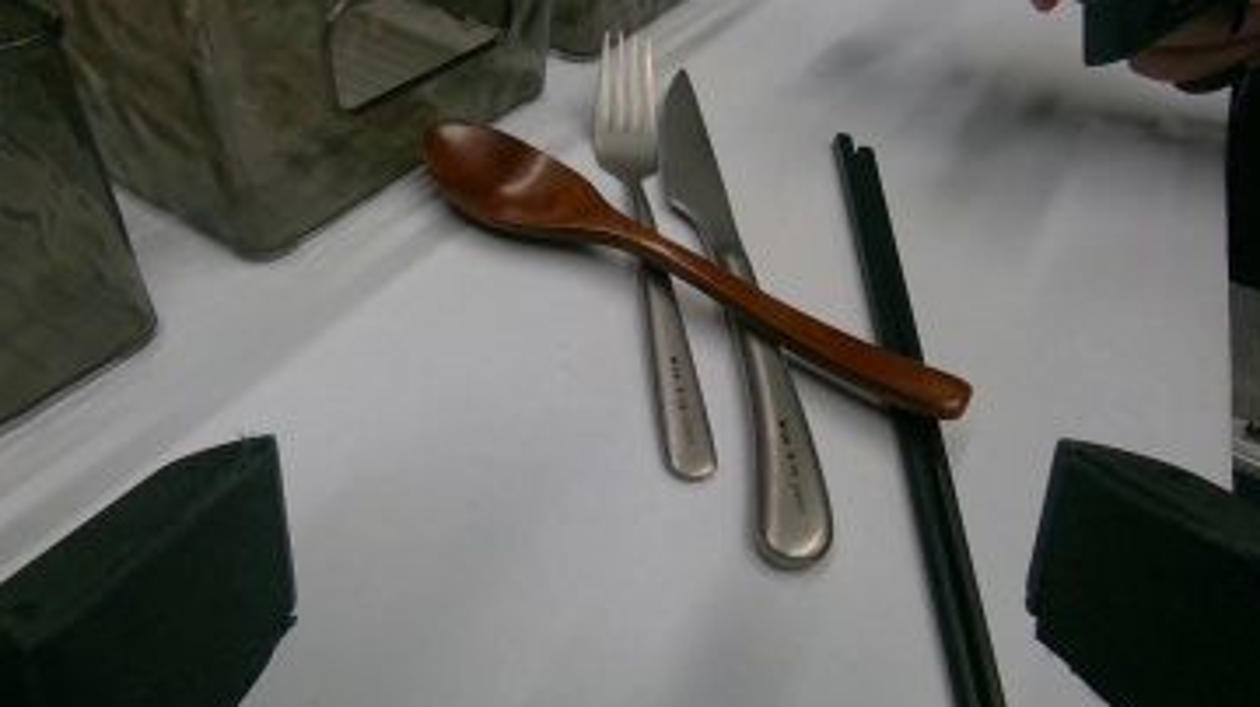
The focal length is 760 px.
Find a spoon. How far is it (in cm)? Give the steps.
Location: (523, 194)
Opposite edges: (426, 144), (961, 411)
Size in the image = sqrt((961 - 426)^2 + (411 - 144)^2) = 598 px
Physical size ≈ 17.7 cm
Distance from the camera = focal length * physical size / size in the image = 760 * 17.7 / 598 = 22.5 cm
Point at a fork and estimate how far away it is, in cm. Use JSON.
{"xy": [624, 131], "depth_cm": 28.8}
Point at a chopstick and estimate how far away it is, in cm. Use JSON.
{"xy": [922, 449], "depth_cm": 19.9}
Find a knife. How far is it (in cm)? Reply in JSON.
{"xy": [796, 516], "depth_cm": 17.8}
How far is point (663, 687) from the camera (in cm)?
15.3
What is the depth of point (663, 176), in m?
0.273
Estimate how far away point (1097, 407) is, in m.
0.225
